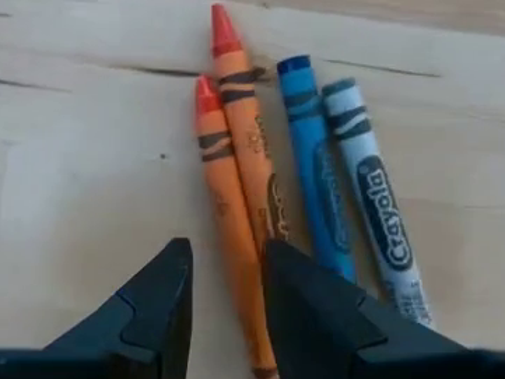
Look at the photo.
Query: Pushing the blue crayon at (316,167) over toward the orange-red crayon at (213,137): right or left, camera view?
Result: left
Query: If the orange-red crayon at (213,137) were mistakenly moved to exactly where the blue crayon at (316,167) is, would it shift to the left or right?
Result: right
